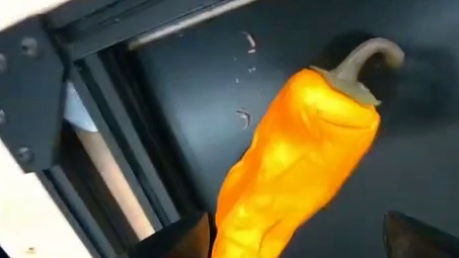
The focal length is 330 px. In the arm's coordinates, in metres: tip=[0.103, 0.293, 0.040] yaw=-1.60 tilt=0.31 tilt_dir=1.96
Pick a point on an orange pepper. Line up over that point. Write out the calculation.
Orange pepper: at (294, 173)
Spot straight below the gripper: (307, 209)
Error right in the image ≈ -0.005 m
Error up in the image ≈ 0.015 m
Image right, in the arm's axes = (cos(yaw), sin(yaw)) = (cos(-1.60), sin(-1.60)) = (-0.029, -1.000)
Image up, in the arm's axes = (-sin(yaw), cos(yaw)) = (1.000, -0.029)
Move = error right × image right + error up × image up = -0.005 × (-0.029, -1.000) + 0.015 × (1.000, -0.029) = (0.015, 0.005) m
Target = tip + move = (0.103, 0.293) + (0.015, 0.005) = (0.118, 0.298) m
Distance to move = √(0.015² + 0.005²) = 0.016 m
Lined up before the move (within 0.02 m)? 0.016 < 0.02, so yes
